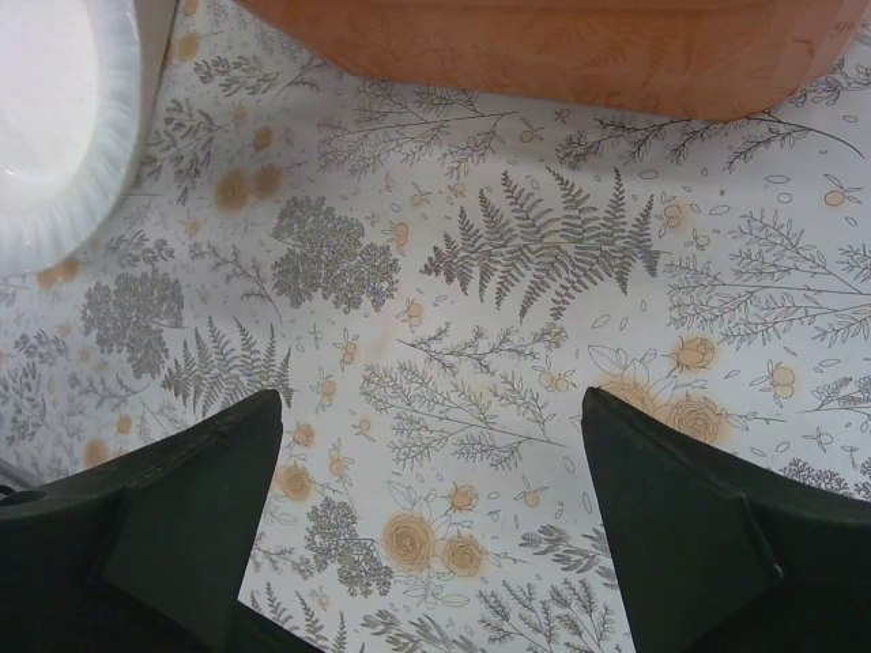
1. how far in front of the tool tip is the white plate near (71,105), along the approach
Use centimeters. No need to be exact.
Close to 15 cm.
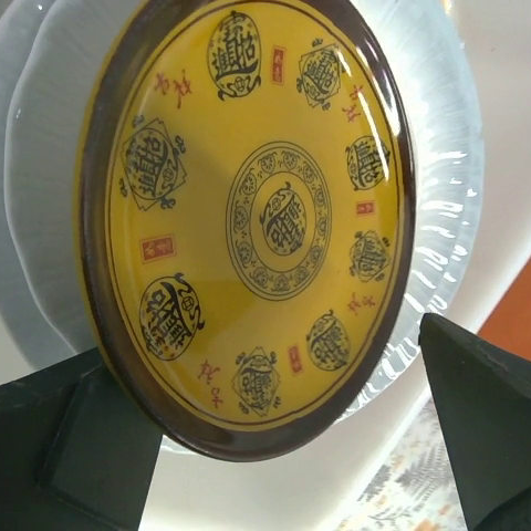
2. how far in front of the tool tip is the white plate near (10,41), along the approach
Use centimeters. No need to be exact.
Close to 3 cm.
